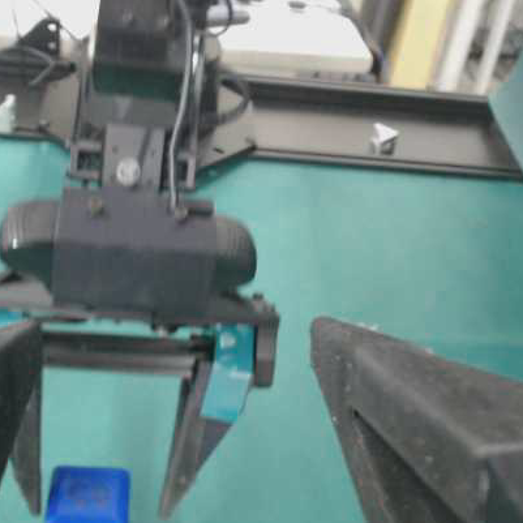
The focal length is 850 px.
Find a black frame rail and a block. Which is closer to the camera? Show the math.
Black frame rail: pixel (365, 134), depth ≈ 81.7 cm
Block: pixel (88, 518), depth ≈ 37.8 cm
Comparison: 37.8 < 81.7
Closer to the camera: block
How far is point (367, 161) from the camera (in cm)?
76.7
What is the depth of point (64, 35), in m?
0.872
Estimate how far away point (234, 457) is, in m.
0.501
